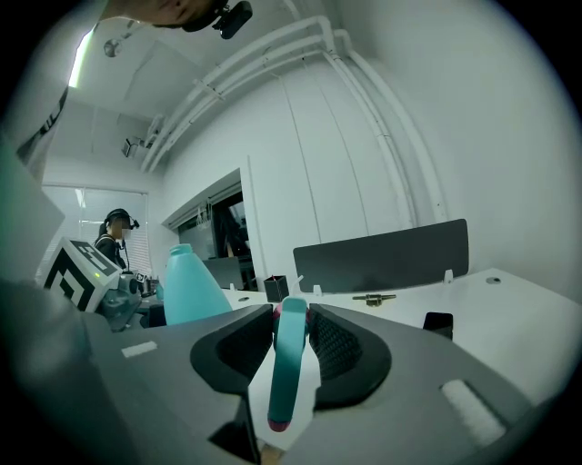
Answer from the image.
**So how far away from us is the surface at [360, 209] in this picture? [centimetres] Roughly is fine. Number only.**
75

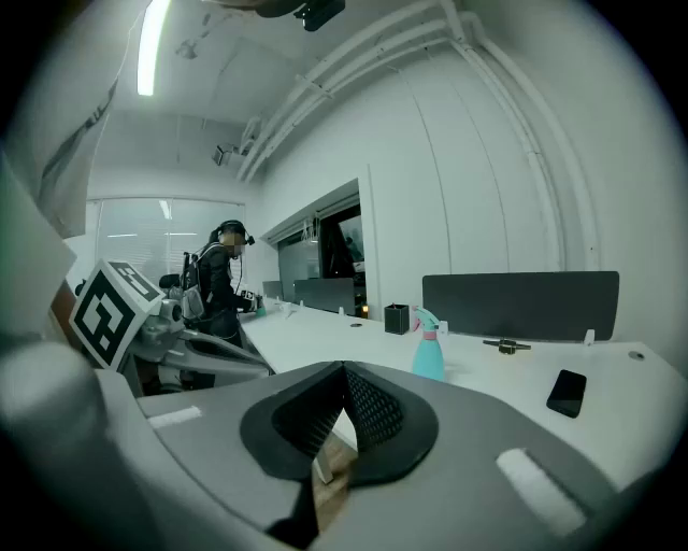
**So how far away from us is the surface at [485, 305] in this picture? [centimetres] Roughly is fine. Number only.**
48

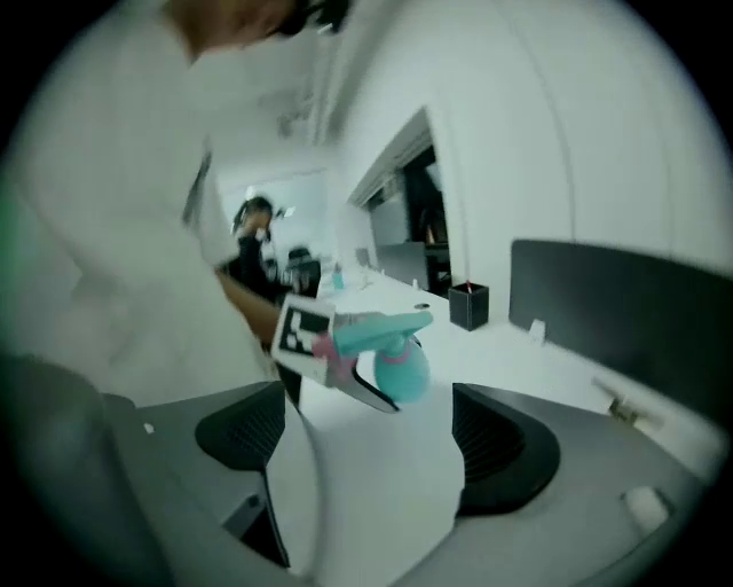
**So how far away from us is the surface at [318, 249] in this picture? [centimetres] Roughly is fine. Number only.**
249

